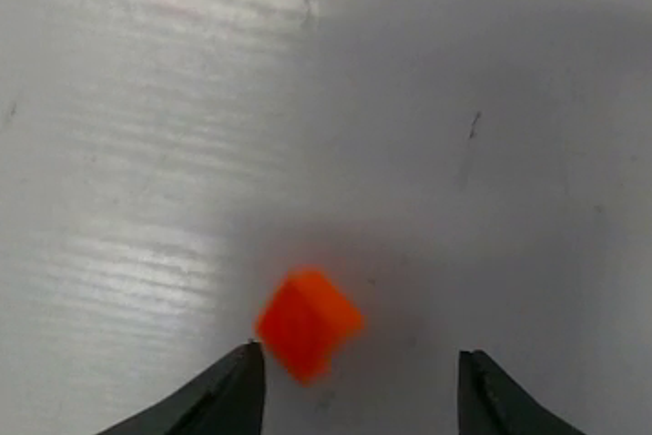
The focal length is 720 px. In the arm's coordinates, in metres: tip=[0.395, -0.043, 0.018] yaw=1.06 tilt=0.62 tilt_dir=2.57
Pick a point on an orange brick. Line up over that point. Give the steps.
Orange brick: at (308, 323)
Where the gripper would land: (359, 344)
Offset right in the picture ≈ -0.011 m
Offset up in the picture ≈ 0.005 m
Picture right, in the arm's axes = (cos(yaw), sin(yaw)) = (cos(1.06), sin(1.06)) = (0.489, 0.872)
Picture up, in the arm's axes = (-sin(yaw), cos(yaw)) = (-0.872, 0.489)
Move = offset right × picture right + offset up × picture up = -0.011 × (0.489, 0.872) + 0.005 × (-0.872, 0.489) = (-0.010, -0.007) m
New position = tip + move = (0.395, -0.043) + (-0.010, -0.007) = (0.385, -0.050) m
Length of the move = √((-0.010)² + (-0.007)²) = 0.012 m
Already lined up (within 0.02 m)? 0.012 < 0.02, so yes
